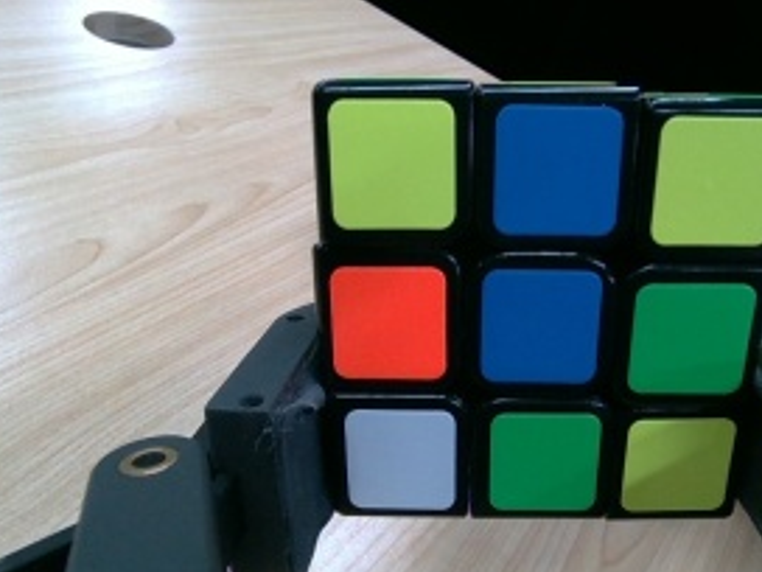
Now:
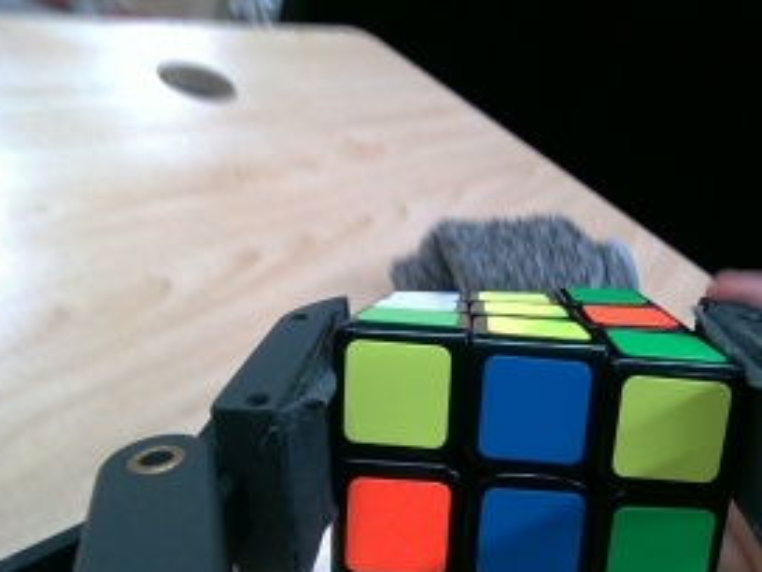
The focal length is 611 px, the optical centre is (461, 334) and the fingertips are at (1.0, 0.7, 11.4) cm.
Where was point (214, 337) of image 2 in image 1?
[156, 298]
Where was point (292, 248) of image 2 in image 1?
[243, 197]
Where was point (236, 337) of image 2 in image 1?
[182, 297]
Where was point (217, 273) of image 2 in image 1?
[157, 229]
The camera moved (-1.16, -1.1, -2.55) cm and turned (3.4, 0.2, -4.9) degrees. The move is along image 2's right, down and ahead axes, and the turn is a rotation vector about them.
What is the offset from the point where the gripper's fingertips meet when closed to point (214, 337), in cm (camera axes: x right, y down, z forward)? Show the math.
Match in image 1: (156, 298)
Lens distortion: small
Corrected for the turn = (156, 298) rotated by (-3.4, -0.2, 4.9) degrees = (157, 308)
Shift in x = 157 − 214 = -57 px
Pixels from centre = 157 − 461 = -304 px
Depth = (focal length × move right − pixels from centre × move ahead) / shift = (611 × (-1.16) − (-304) × (-2.55)) / (-57) = (-708.76 − 775.2) / (-57) = -1483.96 / (-57) = 26.0 cm
Right of the camera = (x − centre x) × depth / focal length = (214 − 461) × 26.0 / 611 = -10.5 cm
Down from the camera = (y − centre y) × depth / focal length = (337 − 334) × 26.0 / 611 = 0.1 cm
From the fingertips = (right, down, depth) − fingertips = (-10.5, 0.1, 26.0) − (1.0, 0.7, 11.4) = (-11.5, -0.6, 14.6) cm
If I closed now, would that point be between the fingertips? no
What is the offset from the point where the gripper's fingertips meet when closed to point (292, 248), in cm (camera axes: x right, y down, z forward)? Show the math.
Match in image 1: (243, 197)
Lens distortion: small
Corrected for the turn = (243, 197) rotated by (-3.4, -0.2, 4.9) degrees = (254, 217)
Shift in x = 254 − 292 = -38 px
Pixels from centre = 254 − 461 = -207 px
Depth = (focal length × move right − pixels from centre × move ahead) / shift = (611 × (-1.16) − (-207) × (-2.55)) / (-38) = (-708.76 − 527.85) / (-38) = -1236.61 / (-38) = 32.5 cm
Right of the camera = (x − centre x) × depth / focal length = (292 − 461) × 32.5 / 611 = -9.0 cm
Down from the camera = (y − centre y) × depth / focal length = (248 − 334) × 32.5 / 611 = -4.6 cm
From the fingertips = (right, down, depth) − fingertips = (-9.0, -4.6, 32.5) − (1.0, 0.7, 11.4) = (-10.0, -5.3, 21.1) cm
If I closed now, would that point be between the fingertips? no
